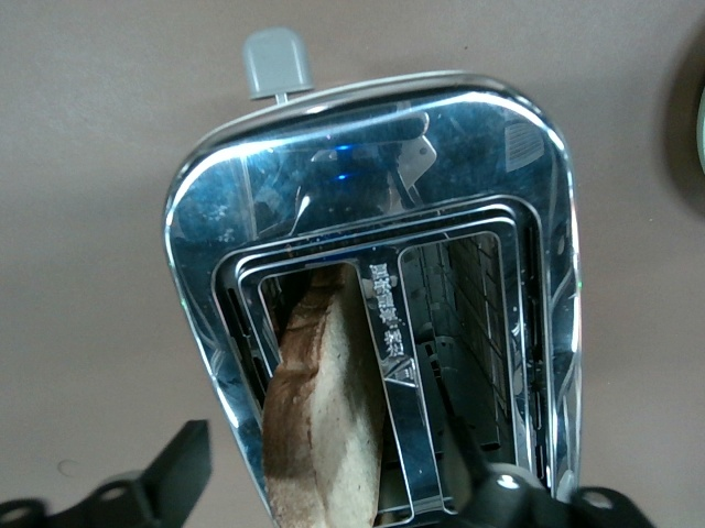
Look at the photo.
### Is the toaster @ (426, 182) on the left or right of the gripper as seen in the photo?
Going by the photo, right.

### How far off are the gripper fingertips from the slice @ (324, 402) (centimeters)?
1.8 centimeters in a straight line.

